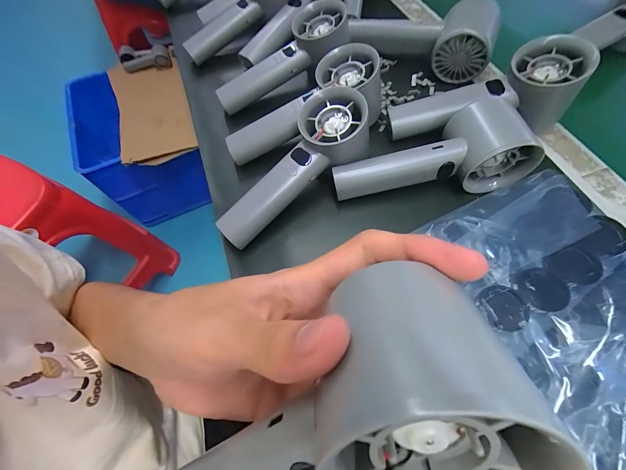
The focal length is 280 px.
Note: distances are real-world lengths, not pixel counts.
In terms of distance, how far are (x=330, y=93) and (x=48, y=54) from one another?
56.19 inches

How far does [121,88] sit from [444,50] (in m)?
1.070

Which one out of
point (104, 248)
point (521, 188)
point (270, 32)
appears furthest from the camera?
point (104, 248)

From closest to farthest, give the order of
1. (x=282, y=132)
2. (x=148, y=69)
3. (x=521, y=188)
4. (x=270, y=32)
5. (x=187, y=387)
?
1. (x=187, y=387)
2. (x=521, y=188)
3. (x=282, y=132)
4. (x=270, y=32)
5. (x=148, y=69)

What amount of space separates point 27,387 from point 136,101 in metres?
1.006

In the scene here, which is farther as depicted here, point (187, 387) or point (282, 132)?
point (282, 132)

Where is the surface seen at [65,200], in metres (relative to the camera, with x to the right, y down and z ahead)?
(-0.609, -0.084, 0.678)

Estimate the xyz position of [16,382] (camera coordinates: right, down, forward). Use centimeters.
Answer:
(-17.7, 8.8, 16.4)

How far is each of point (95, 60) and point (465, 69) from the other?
1.246 meters

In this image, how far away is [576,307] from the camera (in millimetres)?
184

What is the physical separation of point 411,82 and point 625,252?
0.242 metres

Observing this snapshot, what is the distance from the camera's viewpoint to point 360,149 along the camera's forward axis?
0.237 metres

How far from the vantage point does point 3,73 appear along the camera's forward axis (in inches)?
44.82

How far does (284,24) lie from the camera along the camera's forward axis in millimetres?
335

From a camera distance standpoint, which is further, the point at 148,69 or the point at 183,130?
the point at 148,69

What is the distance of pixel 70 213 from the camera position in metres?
0.683

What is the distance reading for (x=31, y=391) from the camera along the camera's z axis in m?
0.172

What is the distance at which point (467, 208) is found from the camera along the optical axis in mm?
208

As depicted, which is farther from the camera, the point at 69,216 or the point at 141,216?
the point at 141,216

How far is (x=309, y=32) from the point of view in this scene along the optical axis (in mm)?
294

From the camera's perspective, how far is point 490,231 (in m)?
0.203

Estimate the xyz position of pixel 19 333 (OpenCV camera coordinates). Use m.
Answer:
(-0.190, 0.064, 0.179)

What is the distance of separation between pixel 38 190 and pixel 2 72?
0.983 m
